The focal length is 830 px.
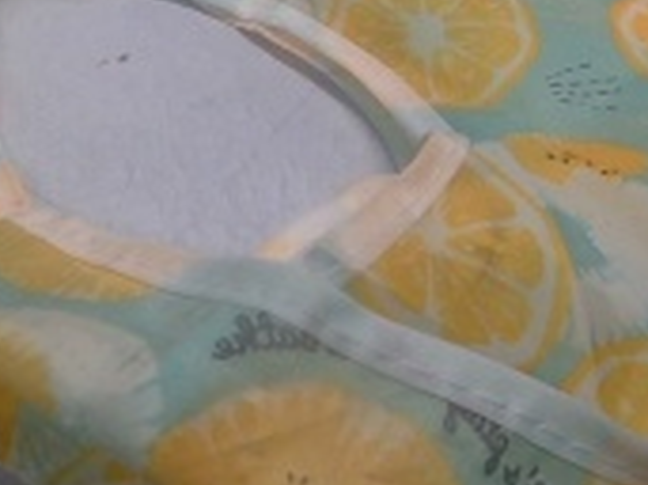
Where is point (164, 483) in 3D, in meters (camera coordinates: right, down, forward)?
(-0.019, 0.029, 0.099)

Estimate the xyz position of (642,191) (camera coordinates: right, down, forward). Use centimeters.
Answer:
(6.0, -1.0, 15.7)

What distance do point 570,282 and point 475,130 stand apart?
0.172 ft

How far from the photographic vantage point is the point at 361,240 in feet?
0.39

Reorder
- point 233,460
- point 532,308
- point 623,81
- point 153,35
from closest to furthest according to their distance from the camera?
point 233,460, point 532,308, point 623,81, point 153,35

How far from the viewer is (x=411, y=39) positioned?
19.6 cm

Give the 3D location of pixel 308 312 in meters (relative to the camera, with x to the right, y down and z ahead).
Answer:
(-0.002, 0.009, 0.105)

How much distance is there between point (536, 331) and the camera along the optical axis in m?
0.13

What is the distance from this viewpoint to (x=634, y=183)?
15.8 cm

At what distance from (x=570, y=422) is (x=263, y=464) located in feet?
0.13

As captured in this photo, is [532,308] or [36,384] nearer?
[36,384]

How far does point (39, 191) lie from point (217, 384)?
10.7 cm

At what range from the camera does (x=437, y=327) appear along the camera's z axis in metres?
0.12

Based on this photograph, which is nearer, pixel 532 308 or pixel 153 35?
pixel 532 308

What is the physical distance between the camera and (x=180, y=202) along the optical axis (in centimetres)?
18.4

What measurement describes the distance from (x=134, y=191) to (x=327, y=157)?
4.5 cm

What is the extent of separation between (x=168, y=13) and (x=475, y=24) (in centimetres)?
8.3

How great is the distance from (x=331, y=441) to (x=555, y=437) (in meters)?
0.03

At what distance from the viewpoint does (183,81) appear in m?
0.21

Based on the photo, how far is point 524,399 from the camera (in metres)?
0.11

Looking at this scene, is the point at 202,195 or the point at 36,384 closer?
the point at 36,384

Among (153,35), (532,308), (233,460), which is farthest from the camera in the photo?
(153,35)

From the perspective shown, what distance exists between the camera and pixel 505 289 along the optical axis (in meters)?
0.13
